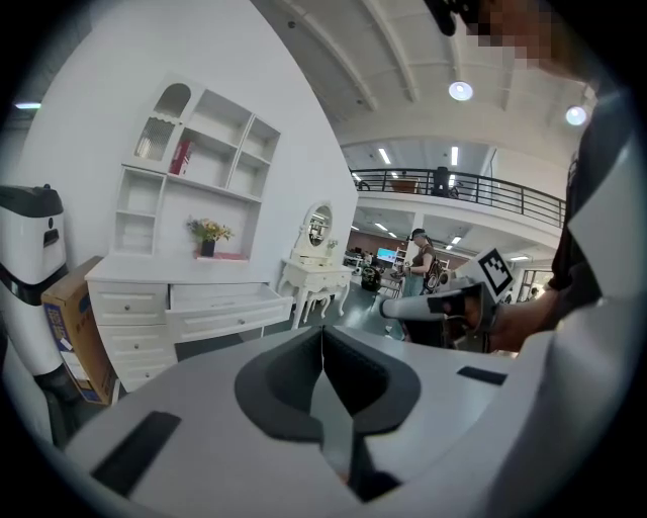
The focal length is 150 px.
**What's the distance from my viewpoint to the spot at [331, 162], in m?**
1.97

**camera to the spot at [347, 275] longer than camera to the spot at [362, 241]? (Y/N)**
N

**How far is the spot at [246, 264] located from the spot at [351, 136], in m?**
5.85

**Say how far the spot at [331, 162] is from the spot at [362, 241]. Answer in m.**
4.80

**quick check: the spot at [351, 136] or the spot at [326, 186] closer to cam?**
spot at [326, 186]

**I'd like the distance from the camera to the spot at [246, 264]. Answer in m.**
1.14

